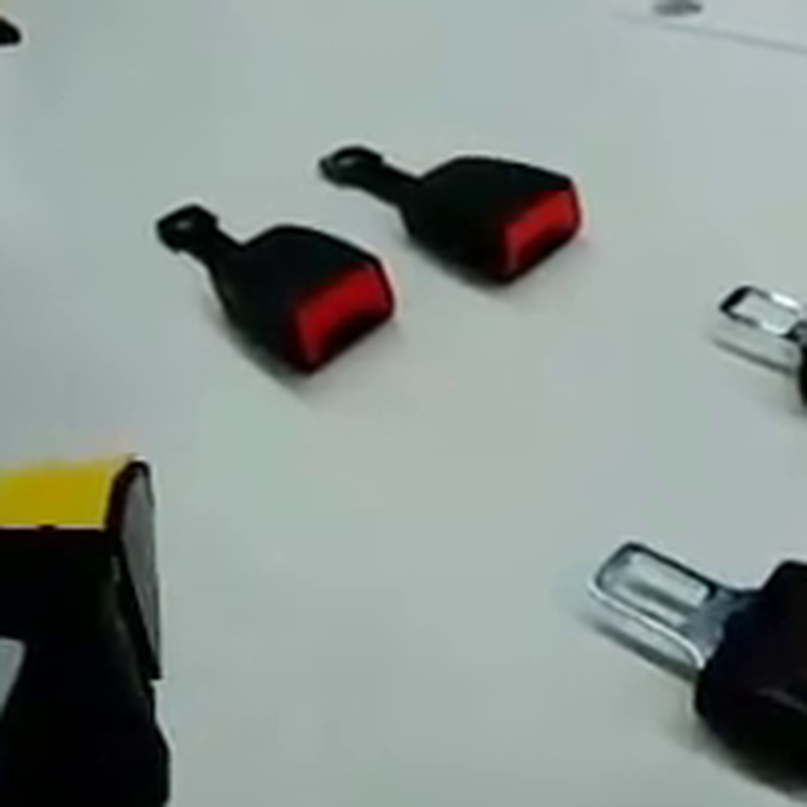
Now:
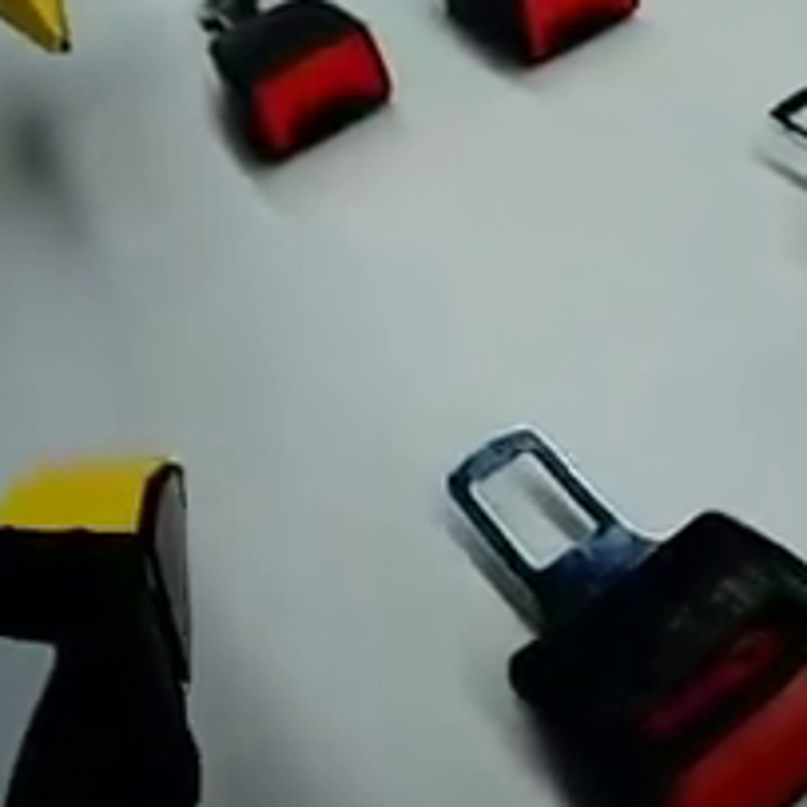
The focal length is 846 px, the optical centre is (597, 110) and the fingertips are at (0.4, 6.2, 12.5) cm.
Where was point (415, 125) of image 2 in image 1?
[417, 335]
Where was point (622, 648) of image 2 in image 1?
[770, 648]
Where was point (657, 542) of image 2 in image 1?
[754, 590]
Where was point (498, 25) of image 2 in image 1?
[467, 249]
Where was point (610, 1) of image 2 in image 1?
[562, 227]
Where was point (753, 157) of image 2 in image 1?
[707, 340]
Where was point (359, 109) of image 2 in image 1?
[369, 325]
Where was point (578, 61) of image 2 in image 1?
[542, 276]
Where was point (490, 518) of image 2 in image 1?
[632, 600]
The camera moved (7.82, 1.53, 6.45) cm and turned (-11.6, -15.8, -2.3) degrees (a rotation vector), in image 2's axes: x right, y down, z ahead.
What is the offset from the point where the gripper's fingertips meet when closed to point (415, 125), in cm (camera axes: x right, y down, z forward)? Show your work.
Same point in image 1: (417, 335)
Lens distortion: small
Without the rotation = (417, 335) rotated by (11.6, 15.8, 2.3) degrees = (651, 153)
Parallax in x = 651 - 415 = 236 px
Pixels from centre = 651 - 597 = 54 px
Depth = (focal length * move right - pixels from centre * move ahead) / parallax = (846 * 7.82 - 54 * 6.45) / 236 = (6615.72 - 348.3) / 236 = 6267.42 / 236 = 26.6 cm
Right of the camera = (x - centre x) * depth / focal length = (415 - 597) * 26.6 / 846 = -5.7 cm
Down from the camera = (y - centre y) * depth / focal length = (125 - 110) * 26.6 / 846 = 0.5 cm
From the fingertips = (right, down, depth) - fingertips = (-5.7, 0.5, 26.6) - (0.4, 6.2, 12.5) = (-6.1, -5.7, 14.1) cm
Between the fingers? no
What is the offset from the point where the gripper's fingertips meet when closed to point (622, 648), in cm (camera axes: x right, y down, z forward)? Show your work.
Same point in image 1: (770, 648)
Lens distortion: too large to triangulate
Depth: about 10.3 cm
Right of the camera: about 0.4 cm
Down from the camera: about 7.7 cm
From the fingertips = (right, down, depth) - fingertips = (0.4, 7.7, 10.3) - (0.4, 6.2, 12.5) = (0.0, 1.5, -2.2) cm
Between the fingers? maybe
